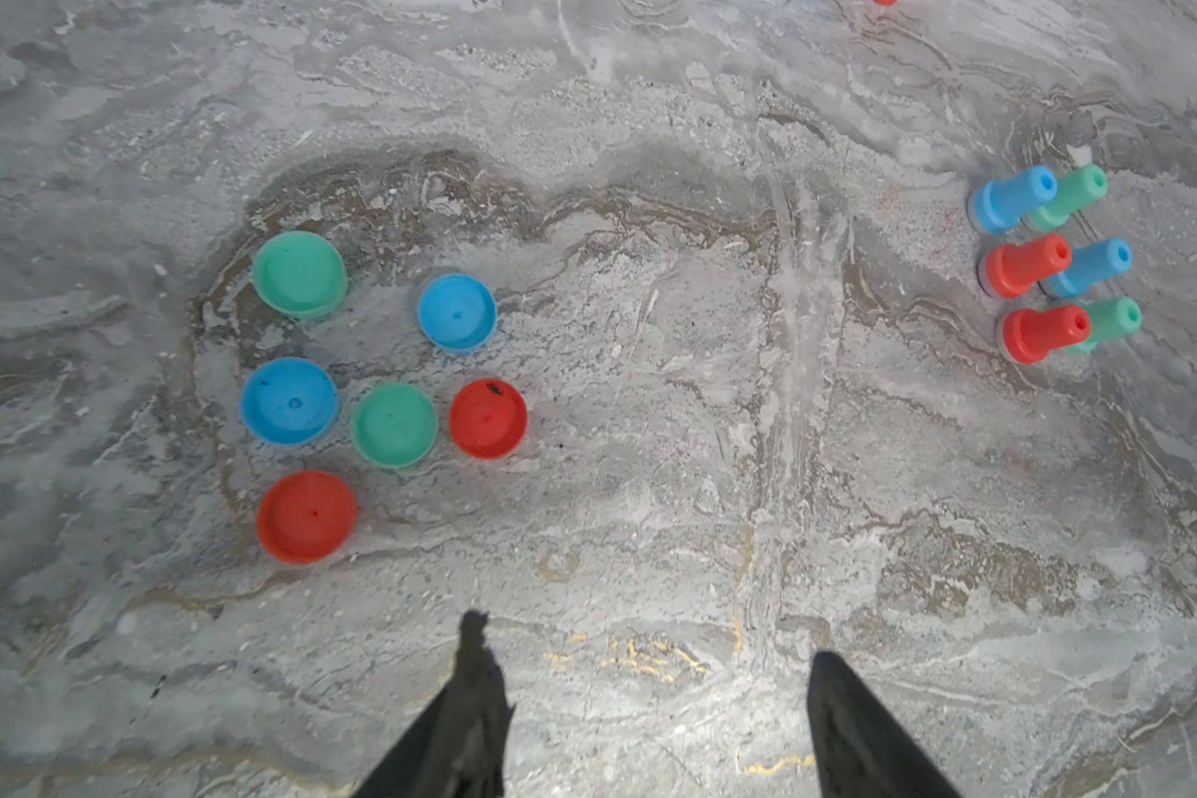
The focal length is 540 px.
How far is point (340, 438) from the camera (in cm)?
18.0
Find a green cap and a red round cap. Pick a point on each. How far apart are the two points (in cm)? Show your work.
Green cap: pixel (295, 270), depth ≈ 18.0 cm
Red round cap: pixel (306, 518), depth ≈ 17.1 cm
Difference across the image ≈ 7.5 cm
Depth difference = 18.0 - 17.1 = 0.9 cm
Straight-line distance = sqrt(difference across the image^2 + depth difference^2) = sqrt(7.5^2 + 0.9^2) = 7.6 cm
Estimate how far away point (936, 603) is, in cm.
24.3
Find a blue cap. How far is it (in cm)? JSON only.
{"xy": [289, 401], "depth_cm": 17.4}
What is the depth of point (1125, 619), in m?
0.28
